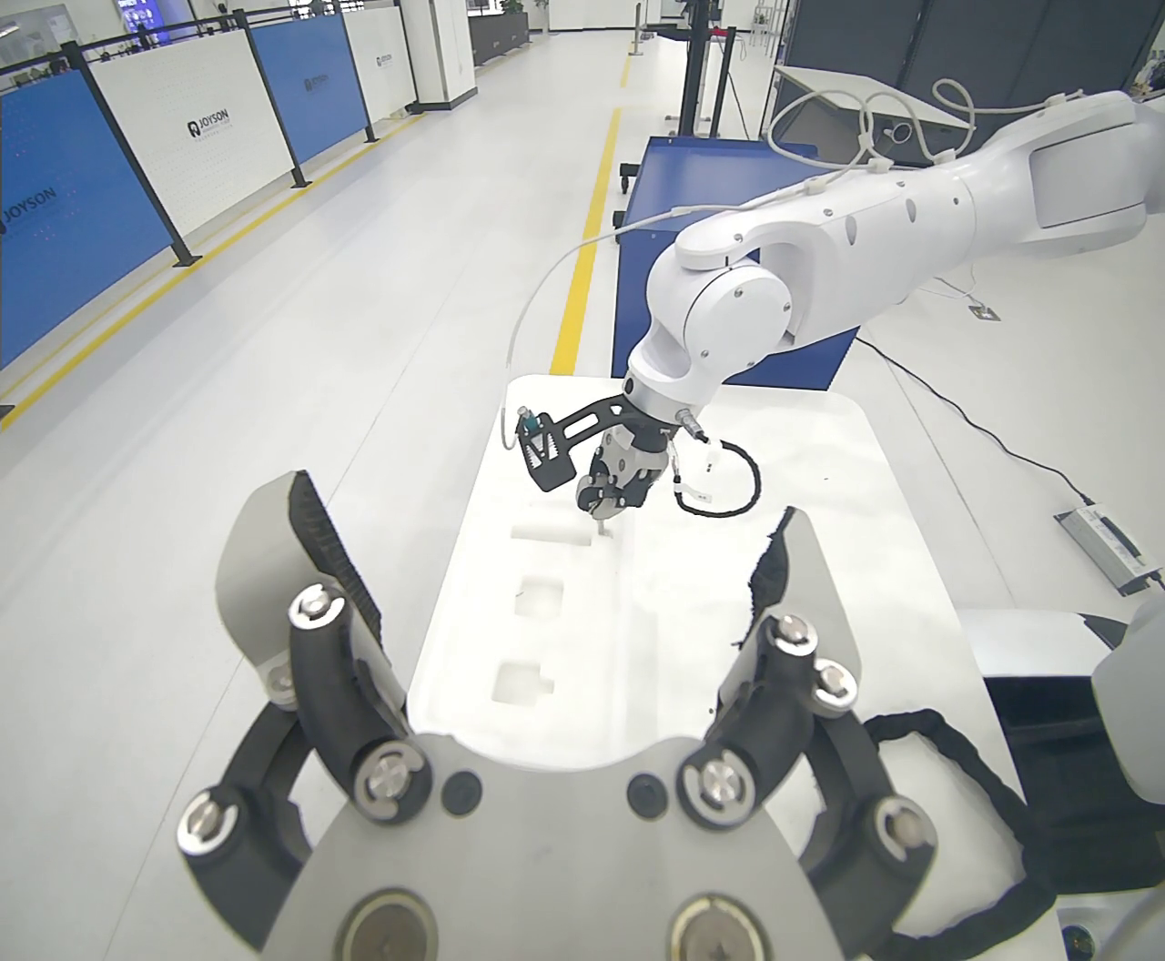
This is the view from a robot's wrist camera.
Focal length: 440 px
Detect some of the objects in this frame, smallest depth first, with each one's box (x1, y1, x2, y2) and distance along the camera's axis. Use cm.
- white desk: [409, 376, 1020, 934], 44.7 cm
- blue cart: [612, 137, 856, 389], 86.9 cm
- white desk: [775, 66, 968, 130], 204.6 cm
- white partition panel: [92, 31, 291, 234], 255.3 cm
- blue partition panel: [253, 15, 366, 162], 332.2 cm
- white partition panel: [343, 7, 417, 122], 414.0 cm
- white partition panel: [548, 0, 636, 30], 614.9 cm

